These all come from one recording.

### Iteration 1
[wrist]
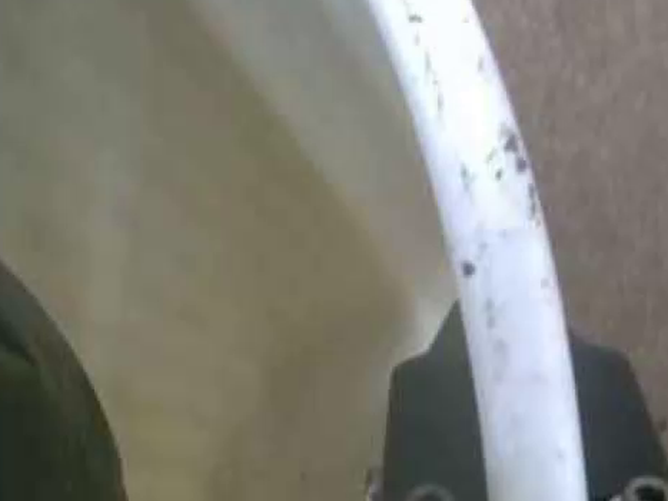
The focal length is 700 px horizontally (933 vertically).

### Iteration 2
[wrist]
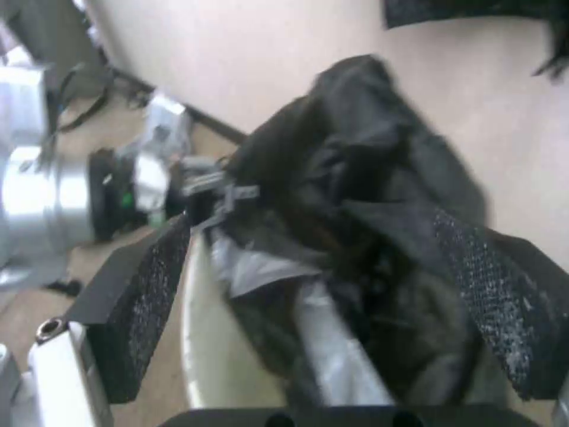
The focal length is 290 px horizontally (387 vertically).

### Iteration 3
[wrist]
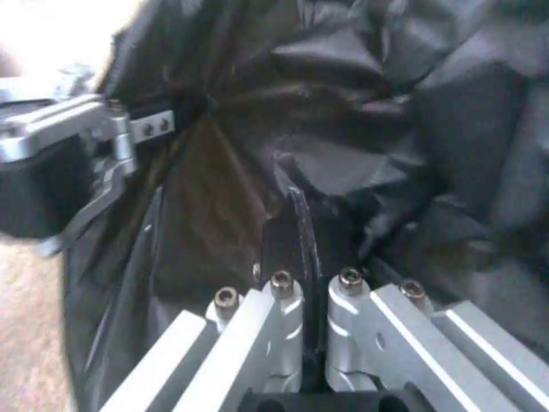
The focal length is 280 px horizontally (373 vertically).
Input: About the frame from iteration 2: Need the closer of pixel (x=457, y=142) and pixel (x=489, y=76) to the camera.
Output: Pixel (x=489, y=76).
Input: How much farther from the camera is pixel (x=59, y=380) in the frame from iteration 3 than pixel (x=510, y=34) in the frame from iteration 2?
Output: 5.9 centimeters.
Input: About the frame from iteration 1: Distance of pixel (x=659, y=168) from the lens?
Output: 32.4 centimeters.
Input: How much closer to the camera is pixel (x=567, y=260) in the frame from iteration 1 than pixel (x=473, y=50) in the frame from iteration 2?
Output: 8.6 centimeters.
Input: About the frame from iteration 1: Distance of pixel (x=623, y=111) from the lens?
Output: 33.8 centimeters.
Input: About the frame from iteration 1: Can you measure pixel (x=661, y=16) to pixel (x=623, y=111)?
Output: 4.1 centimeters.
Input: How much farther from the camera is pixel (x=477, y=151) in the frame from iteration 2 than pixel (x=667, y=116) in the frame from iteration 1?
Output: 16.6 centimeters.
